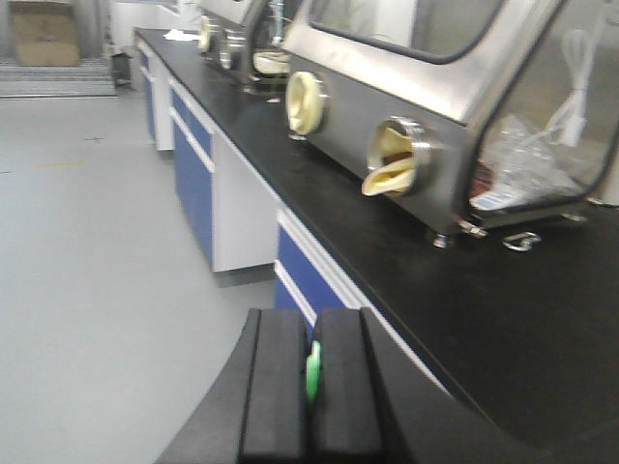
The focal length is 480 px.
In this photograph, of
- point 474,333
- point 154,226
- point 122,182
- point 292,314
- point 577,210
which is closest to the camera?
point 292,314

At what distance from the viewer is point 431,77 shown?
0.80m

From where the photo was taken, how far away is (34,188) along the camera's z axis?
8.345ft

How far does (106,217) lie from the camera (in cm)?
233.5

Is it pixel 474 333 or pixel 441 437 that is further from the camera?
pixel 474 333

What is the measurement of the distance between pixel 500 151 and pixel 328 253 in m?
0.40

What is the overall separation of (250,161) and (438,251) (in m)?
0.56

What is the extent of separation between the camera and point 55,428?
1.29 metres

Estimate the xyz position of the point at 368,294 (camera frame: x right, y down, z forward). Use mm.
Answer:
(92, 121, 733)

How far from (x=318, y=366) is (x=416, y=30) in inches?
57.26

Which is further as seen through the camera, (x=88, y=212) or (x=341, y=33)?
(x=88, y=212)

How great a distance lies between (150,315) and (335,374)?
176.8cm

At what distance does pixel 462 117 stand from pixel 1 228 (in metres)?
2.17

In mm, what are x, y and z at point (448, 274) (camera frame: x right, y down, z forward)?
(228, 96, 782)

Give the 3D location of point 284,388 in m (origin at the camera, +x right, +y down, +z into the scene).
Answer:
(-0.004, 0.032, 0.088)

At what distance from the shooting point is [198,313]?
176.7 cm

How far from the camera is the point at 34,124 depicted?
3.46 m

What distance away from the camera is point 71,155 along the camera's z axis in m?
3.01

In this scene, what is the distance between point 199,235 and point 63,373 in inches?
29.33

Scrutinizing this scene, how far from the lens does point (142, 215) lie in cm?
240.0

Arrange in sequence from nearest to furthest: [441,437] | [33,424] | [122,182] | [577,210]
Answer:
1. [441,437]
2. [577,210]
3. [33,424]
4. [122,182]

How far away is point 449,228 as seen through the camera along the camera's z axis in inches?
32.79

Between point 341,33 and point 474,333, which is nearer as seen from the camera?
point 474,333
